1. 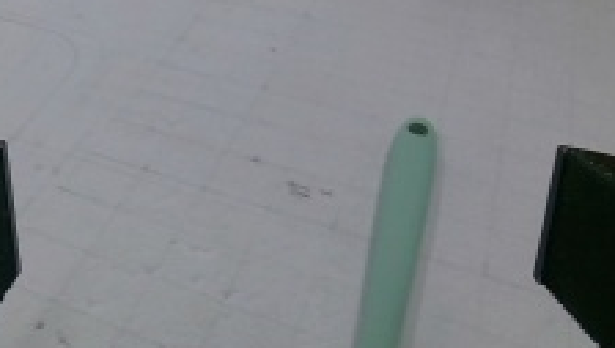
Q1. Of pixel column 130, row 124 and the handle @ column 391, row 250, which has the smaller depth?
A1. In this photo, of pixel column 130, row 124 and the handle @ column 391, row 250, the one closer to the camera is the handle @ column 391, row 250.

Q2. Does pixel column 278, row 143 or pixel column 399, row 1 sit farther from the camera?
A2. From the camera's viewpoint, the farther of pixel column 278, row 143 and pixel column 399, row 1 is pixel column 399, row 1.

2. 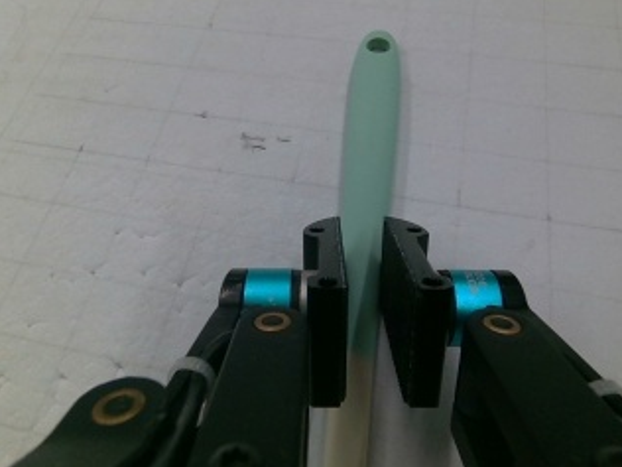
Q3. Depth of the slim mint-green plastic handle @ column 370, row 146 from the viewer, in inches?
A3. In camera coordinates, the slim mint-green plastic handle @ column 370, row 146 has a depth of 4.6 inches.

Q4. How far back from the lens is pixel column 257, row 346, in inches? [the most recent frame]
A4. From the lens, pixel column 257, row 346 is about 2.5 inches away.

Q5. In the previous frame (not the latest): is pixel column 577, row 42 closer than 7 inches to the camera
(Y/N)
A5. N

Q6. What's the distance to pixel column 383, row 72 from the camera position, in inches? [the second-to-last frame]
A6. The distance from the camera to pixel column 383, row 72 is 10.4 inches.

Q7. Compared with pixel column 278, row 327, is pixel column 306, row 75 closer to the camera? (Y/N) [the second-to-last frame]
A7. N

